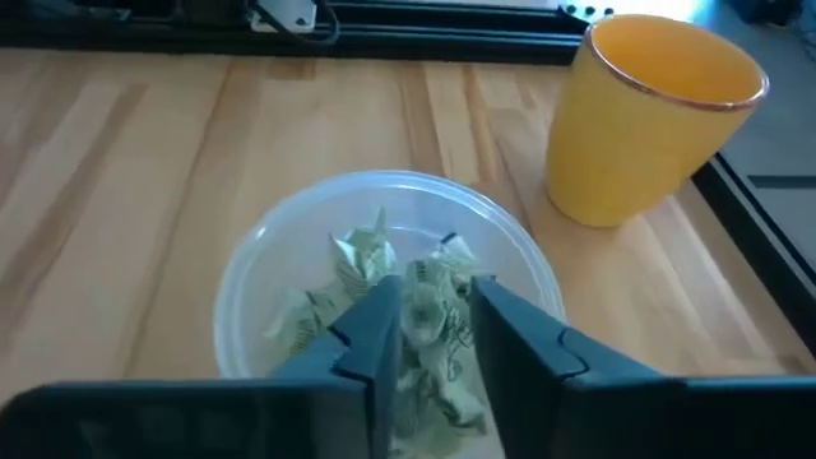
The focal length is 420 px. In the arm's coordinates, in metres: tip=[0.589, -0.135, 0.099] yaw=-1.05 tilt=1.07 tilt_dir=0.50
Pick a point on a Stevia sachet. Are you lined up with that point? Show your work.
Stevia sachet: at (421, 313)
Spot straight below the gripper: (436, 337)
Error right in the picture ≈ -0.005 m
Error up in the picture ≈ 0.010 m
Picture right, in the arm's axes = (cos(yaw), sin(yaw)) = (cos(-1.05), sin(-1.05)) = (0.498, -0.867)
Picture up, in the arm's axes = (-sin(yaw), cos(yaw)) = (0.867, 0.498)
Move = error right * picture right + error up * picture up = -0.005 * (0.498, -0.867) + 0.010 * (0.867, 0.498) = (0.006, 0.009) m
Goal = tip + move = (0.589, -0.135) + (0.006, 0.009) = (0.595, -0.126) m
Distance to move = sqrt(0.006^2 + 0.009^2) = 0.011 m
Lined up (within 0.02 m)? 0.011 < 0.02, so yes
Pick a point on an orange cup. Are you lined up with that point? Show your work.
Orange cup: at (644, 121)
Spot straight below the gripper: (436, 337)
Error right in the picture ≈ 0.100 m
Error up in the picture ≈ 0.104 m
Picture right, in the arm's axes = (cos(yaw), sin(yaw)) = (cos(-1.05), sin(-1.05)) = (0.498, -0.867)
Picture up, in the arm's axes = (-sin(yaw), cos(yaw)) = (0.867, 0.498)
Move = error right * picture right + error up * picture up = 0.100 * (0.498, -0.867) + 0.104 * (0.867, 0.498) = (0.140, -0.035) m
Goal = tip + move = (0.589, -0.135) + (0.140, -0.035) = (0.729, -0.170) m
Distance to move = sqrt(0.140^2 + (-0.035)^2) = 0.144 m
Lined up (within 0.02 m)? 0.144 >= 0.02, so no
